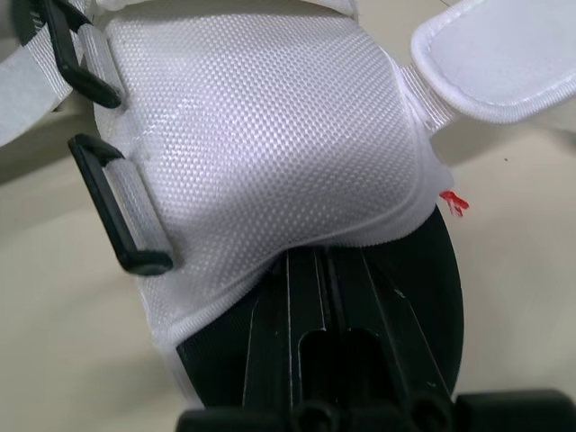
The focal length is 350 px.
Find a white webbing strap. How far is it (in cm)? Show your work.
Location: (438, 114)
Edge pixels: (409, 66), (445, 125)
Size in pixels = sqrt((445 - 409)**2 + (125 - 66)**2) = 69 px
Real size ~ 1.8 cm
Depth = focal length * real size / size in pixels = 350 * 1.8 / 69 = 9.1 cm
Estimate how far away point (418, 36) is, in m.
0.09
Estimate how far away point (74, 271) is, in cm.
10.1
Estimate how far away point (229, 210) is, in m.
0.07
